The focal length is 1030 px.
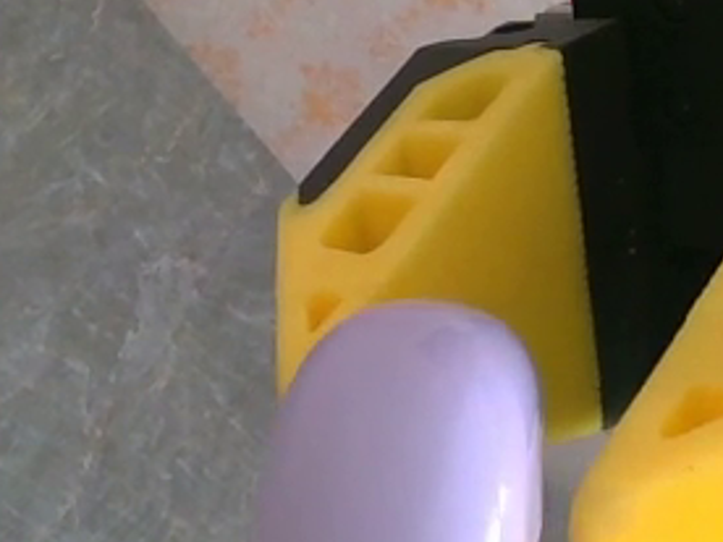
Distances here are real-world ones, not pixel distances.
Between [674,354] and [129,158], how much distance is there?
1.730 ft

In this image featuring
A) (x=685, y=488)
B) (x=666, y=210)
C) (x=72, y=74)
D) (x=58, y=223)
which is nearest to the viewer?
(x=685, y=488)

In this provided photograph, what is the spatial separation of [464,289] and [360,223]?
0.016m

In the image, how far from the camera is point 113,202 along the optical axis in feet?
1.813

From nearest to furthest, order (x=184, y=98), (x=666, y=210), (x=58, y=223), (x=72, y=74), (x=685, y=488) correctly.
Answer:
(x=685, y=488) < (x=666, y=210) < (x=58, y=223) < (x=72, y=74) < (x=184, y=98)

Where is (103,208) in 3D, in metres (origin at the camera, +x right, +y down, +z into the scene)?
(-0.136, -0.033, 0.544)

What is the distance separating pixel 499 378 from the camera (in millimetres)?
74

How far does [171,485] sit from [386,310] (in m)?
0.406

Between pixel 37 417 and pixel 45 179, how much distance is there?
145 millimetres

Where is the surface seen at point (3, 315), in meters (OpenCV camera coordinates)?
(-0.157, 0.020, 0.454)

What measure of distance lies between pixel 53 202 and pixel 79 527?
0.177 m

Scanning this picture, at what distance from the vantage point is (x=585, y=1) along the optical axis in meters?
0.152

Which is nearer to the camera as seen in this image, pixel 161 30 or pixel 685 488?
pixel 685 488

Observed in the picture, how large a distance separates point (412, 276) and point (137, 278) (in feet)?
1.419

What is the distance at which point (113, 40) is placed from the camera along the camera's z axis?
0.649 metres

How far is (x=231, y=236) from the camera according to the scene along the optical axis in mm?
610

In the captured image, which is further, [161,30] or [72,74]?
[161,30]

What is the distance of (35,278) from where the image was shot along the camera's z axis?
480 millimetres

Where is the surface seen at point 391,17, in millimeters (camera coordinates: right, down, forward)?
(20, -172, 703)

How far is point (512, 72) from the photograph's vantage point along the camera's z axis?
0.135m

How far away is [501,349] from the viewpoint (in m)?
0.077

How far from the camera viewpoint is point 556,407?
0.144 meters

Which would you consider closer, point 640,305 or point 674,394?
point 674,394
